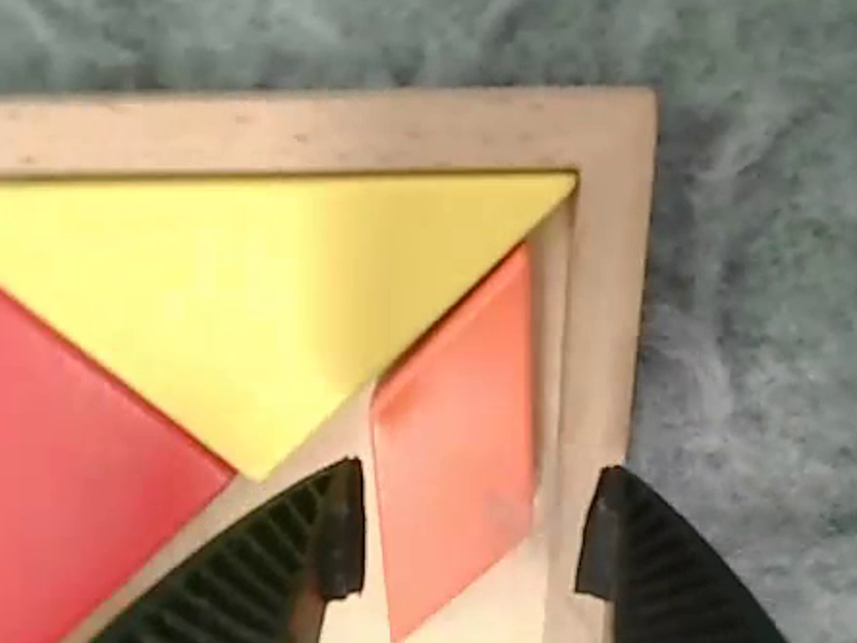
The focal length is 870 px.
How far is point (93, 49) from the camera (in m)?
0.119
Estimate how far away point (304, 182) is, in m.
0.118
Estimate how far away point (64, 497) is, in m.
0.138
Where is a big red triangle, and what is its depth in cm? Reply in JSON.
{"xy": [18, 470], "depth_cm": 13.6}
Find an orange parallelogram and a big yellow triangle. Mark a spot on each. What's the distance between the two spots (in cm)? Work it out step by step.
Orange parallelogram: pixel (460, 419), depth: about 13.2 cm
Big yellow triangle: pixel (230, 284), depth: about 12.4 cm
Gap across the image: about 3.9 cm
Depth gap = 13.2 - 12.4 = 0.8 cm
Straight-line distance = sqrt(gap across the image^2 + depth gap^2) = sqrt(3.9^2 + 0.8^2) = 4.0 cm
